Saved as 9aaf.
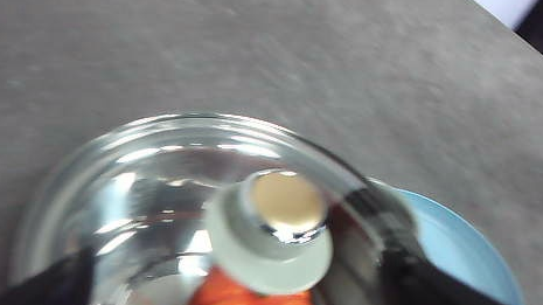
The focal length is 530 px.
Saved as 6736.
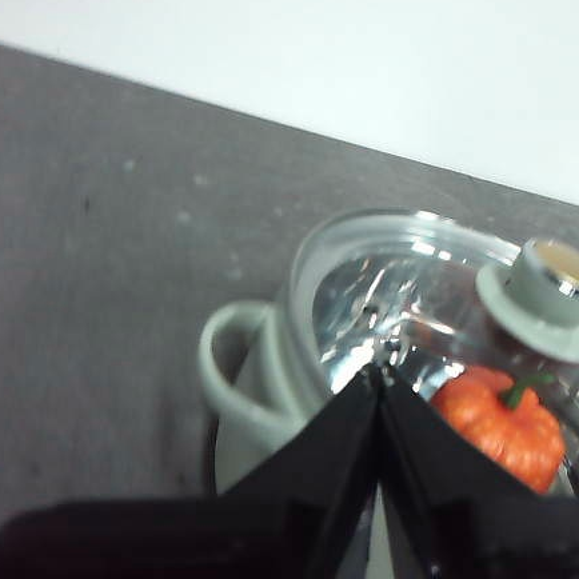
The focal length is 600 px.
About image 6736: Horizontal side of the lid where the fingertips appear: left
